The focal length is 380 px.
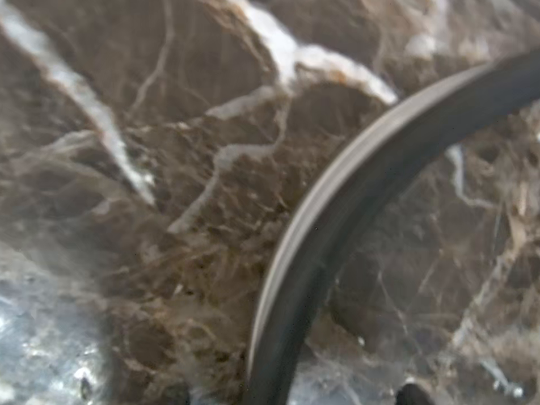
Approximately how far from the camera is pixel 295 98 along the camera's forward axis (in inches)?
3.78

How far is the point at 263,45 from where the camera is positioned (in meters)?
0.093

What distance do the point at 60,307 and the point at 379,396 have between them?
88 mm

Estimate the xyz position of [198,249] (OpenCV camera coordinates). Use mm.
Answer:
(-17, 11, 97)

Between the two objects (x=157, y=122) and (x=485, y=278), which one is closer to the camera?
(x=157, y=122)

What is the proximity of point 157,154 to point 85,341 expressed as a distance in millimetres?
45

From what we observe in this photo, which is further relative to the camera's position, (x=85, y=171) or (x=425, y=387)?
(x=425, y=387)

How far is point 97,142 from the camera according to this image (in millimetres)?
90

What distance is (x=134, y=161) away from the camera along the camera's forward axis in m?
0.091

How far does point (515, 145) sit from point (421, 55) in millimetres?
39

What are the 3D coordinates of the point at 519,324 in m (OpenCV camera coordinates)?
(0.079, 0.036, 0.116)

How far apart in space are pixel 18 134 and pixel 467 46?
0.115 meters

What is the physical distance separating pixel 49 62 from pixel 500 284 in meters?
0.133

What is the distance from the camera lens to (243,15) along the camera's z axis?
0.092 m

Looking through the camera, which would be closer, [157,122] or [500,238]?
[157,122]

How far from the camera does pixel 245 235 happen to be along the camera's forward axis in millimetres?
98

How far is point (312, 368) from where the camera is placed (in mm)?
106

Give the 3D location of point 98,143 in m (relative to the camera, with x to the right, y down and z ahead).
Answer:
(-0.039, -0.013, 0.090)

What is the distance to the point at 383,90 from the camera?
10.0 cm

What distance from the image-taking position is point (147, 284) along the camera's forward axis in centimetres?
9.5
